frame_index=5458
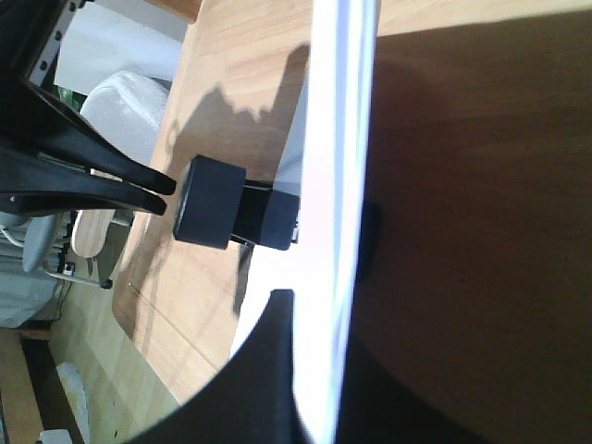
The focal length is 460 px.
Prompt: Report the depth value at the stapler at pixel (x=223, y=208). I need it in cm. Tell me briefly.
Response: About 16.8cm.

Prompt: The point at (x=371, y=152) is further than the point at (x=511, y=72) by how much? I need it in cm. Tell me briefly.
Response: Estimated 4.8cm.

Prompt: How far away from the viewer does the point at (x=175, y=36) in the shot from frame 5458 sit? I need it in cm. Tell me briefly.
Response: 48.6cm from the camera.

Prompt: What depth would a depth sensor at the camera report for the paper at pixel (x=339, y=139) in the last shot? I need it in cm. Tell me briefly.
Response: 8.2cm.

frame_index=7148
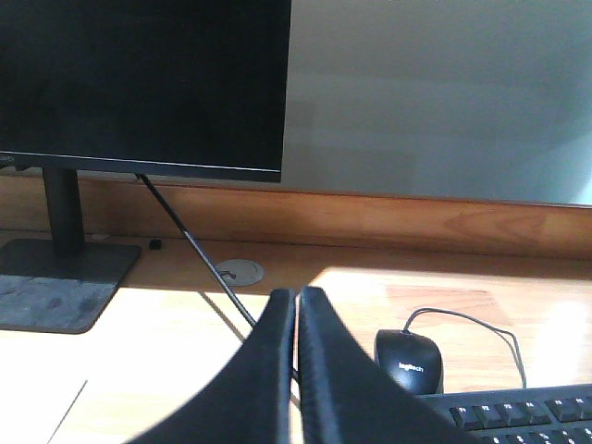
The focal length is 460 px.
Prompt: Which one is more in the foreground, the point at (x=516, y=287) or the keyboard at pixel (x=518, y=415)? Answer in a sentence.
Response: The closer one is the keyboard at pixel (x=518, y=415).

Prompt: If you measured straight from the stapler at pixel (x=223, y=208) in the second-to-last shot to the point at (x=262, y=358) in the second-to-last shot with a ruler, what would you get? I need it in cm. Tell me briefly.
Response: About 9.2cm, straight-line.

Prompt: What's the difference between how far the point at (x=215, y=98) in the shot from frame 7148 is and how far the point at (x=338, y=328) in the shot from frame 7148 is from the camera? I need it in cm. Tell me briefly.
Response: Just about 32.7cm.

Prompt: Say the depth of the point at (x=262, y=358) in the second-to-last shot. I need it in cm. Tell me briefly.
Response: About 8.2cm.

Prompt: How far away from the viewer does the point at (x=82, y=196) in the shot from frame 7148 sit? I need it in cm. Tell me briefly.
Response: 63.8cm or so.

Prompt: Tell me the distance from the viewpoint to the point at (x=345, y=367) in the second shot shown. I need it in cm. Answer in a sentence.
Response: The point at (x=345, y=367) in the second shot shown sits about 7.9cm away.

